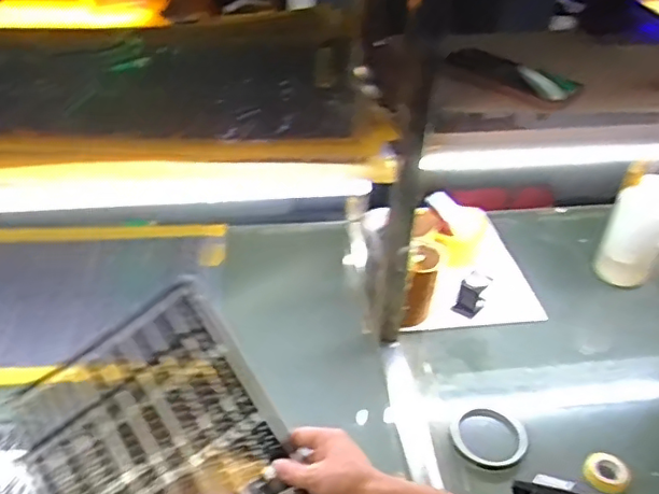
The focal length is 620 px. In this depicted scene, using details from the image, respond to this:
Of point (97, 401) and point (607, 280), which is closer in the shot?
point (97, 401)

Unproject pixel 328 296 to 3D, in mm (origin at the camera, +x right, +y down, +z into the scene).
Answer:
(-1, 84, 1054)

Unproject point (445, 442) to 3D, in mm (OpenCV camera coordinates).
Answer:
(137, 233, 741)

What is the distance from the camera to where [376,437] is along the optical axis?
1.053 m

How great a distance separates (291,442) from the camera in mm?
605

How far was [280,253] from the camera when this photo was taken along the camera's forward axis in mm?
1020

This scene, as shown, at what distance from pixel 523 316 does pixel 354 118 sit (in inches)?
16.21

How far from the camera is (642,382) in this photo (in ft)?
2.828

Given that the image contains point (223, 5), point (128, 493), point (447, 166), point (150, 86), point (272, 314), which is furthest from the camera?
point (223, 5)

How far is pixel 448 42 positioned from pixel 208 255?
476 millimetres

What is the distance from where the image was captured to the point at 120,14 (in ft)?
6.996

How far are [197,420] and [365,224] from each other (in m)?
0.600

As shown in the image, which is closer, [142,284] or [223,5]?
[142,284]

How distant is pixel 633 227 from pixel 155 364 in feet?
2.910

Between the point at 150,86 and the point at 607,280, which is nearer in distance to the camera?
the point at 150,86

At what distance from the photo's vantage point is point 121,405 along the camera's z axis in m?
0.634

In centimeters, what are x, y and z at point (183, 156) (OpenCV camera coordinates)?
(-14.6, -9.0, 61.6)

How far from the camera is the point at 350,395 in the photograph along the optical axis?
106.6 cm

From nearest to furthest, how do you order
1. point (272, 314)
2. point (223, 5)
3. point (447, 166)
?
point (447, 166) → point (272, 314) → point (223, 5)

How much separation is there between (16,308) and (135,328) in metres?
0.357

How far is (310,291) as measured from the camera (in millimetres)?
1043

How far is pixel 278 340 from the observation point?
3.356 feet

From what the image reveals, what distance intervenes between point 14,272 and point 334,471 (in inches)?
25.83
